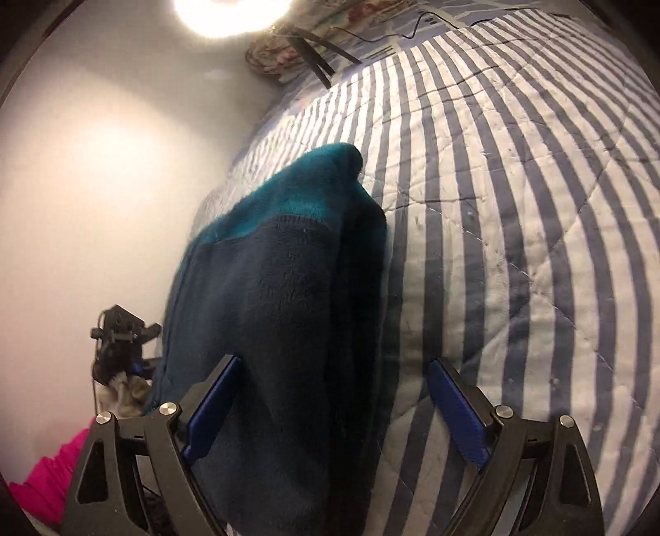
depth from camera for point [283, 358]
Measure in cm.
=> 9.5 centimetres
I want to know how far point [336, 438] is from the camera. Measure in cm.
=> 11.6 centimetres
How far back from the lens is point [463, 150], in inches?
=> 5.4 inches
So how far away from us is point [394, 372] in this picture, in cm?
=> 12.0 centimetres
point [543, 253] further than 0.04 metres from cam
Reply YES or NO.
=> YES
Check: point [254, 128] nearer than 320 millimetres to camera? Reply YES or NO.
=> NO
